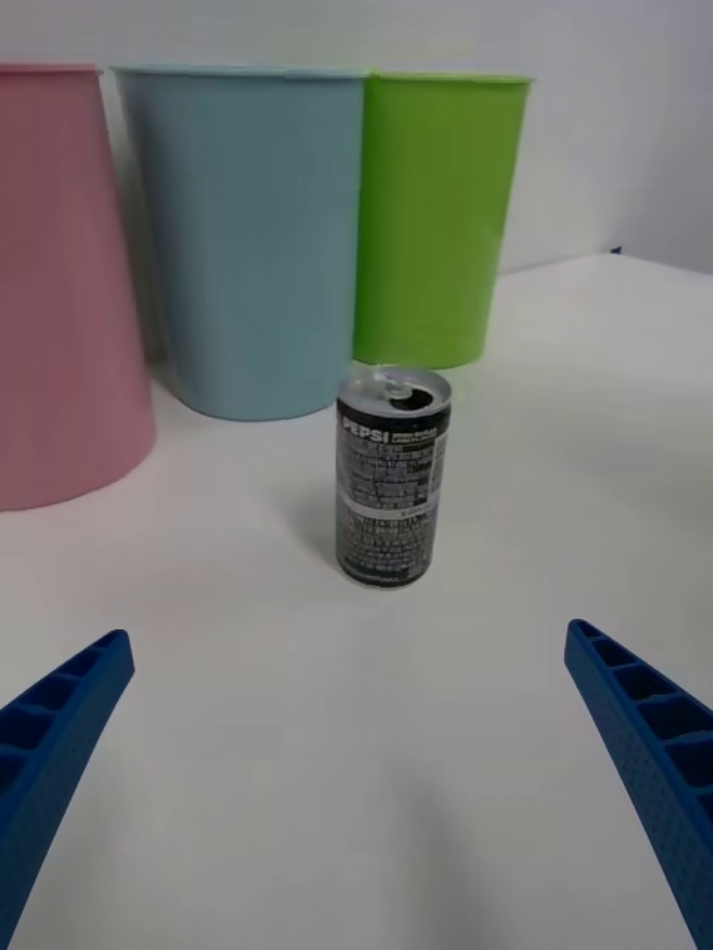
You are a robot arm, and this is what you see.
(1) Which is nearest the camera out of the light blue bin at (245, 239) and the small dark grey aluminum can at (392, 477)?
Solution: the small dark grey aluminum can
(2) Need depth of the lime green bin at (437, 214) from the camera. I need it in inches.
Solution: 17.8 in
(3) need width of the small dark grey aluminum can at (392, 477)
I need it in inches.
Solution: 2.0 in
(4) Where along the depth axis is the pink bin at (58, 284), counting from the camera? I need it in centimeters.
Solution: 30.1 cm
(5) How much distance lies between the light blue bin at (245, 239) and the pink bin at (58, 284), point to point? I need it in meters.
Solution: 0.120 m
